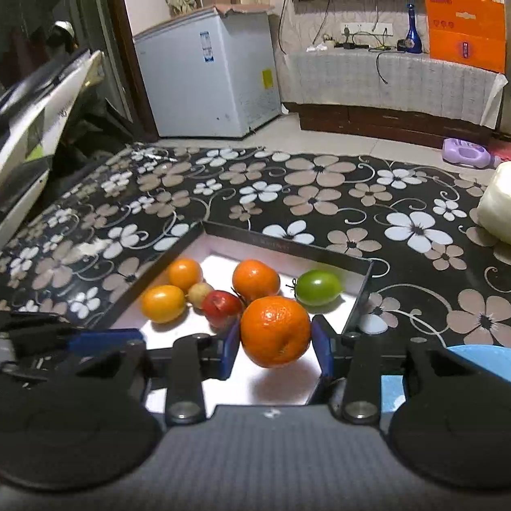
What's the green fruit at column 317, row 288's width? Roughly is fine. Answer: ~0.04m.
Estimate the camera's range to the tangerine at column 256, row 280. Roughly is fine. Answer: ~0.23m.
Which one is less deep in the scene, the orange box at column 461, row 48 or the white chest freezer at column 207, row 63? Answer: The orange box.
